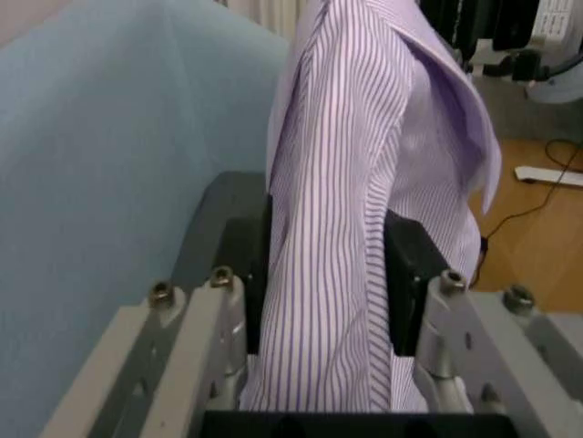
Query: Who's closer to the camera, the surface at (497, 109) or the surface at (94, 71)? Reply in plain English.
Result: Comparing how far the surface at (497, 109) and the surface at (94, 71) are from the camera, the nearer is the surface at (94, 71).
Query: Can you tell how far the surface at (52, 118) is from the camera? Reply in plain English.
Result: From where the picture was taken, the surface at (52, 118) is about 39.6 cm away.
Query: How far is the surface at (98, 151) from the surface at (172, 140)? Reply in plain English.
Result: Measured in 3D, the distance from the surface at (98, 151) to the surface at (172, 140) is 19.9 cm.
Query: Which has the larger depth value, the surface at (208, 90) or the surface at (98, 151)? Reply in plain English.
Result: Of the surface at (208, 90) and the surface at (98, 151), the camera is farther from the surface at (208, 90).
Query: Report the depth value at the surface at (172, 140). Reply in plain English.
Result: Seen from the camera, the surface at (172, 140) lies at a depth of 64.9 cm.
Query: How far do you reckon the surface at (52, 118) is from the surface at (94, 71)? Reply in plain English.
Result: Taking depth into account, the surface at (52, 118) and the surface at (94, 71) are 9.5 cm apart.
